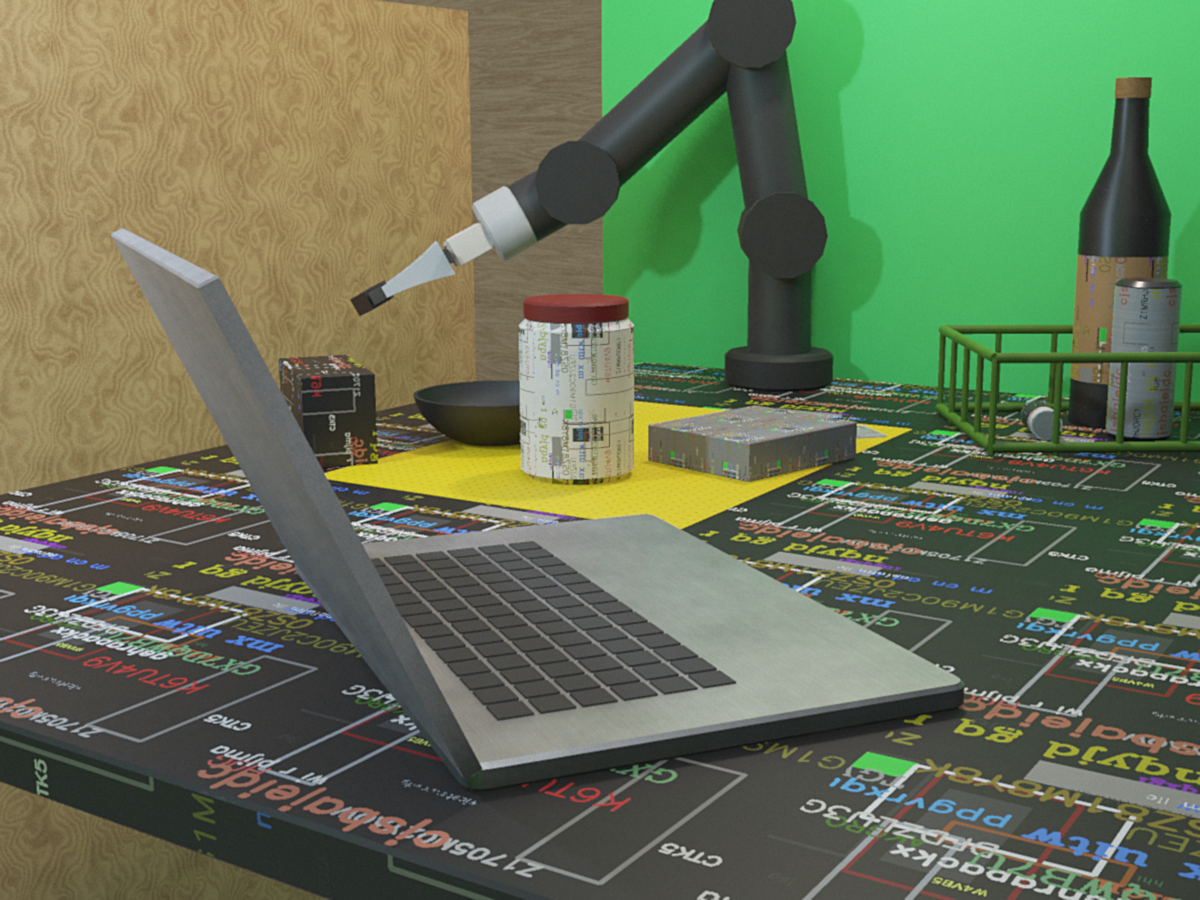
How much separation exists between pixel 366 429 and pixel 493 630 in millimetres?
470

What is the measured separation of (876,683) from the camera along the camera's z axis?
0.659m

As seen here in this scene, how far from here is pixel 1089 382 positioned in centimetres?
131.1

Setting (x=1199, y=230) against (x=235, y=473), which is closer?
(x=235, y=473)

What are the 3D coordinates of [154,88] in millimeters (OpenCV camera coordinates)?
(-426, -345, 1425)

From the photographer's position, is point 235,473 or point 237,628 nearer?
point 237,628

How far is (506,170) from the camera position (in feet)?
17.437

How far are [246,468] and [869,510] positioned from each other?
433 millimetres

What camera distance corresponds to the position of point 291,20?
156.4 centimetres

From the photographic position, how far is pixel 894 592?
834 millimetres

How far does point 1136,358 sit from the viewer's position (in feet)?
3.881

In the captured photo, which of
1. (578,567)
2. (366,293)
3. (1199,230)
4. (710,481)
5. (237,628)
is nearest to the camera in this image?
(237,628)

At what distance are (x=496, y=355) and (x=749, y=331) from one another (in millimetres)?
4006

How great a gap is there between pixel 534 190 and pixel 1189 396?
684 mm

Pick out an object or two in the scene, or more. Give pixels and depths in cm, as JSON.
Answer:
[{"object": "battery", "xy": [1038, 419], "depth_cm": 125.9}]

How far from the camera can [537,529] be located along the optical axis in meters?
0.928

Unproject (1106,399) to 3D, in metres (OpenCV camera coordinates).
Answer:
(0.443, -0.044, 1.303)

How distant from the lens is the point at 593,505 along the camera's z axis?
103.9cm
